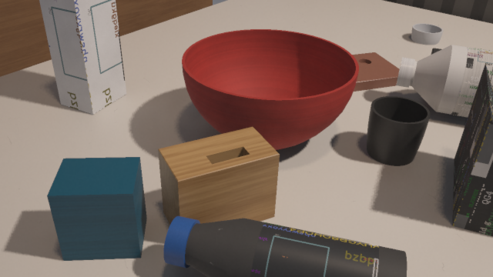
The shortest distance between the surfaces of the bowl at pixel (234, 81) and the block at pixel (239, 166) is 1.1 cm.
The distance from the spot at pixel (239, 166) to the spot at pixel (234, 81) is 18.7 cm.
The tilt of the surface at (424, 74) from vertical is 21 degrees.
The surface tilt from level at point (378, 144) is 84 degrees.
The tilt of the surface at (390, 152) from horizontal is 83 degrees.
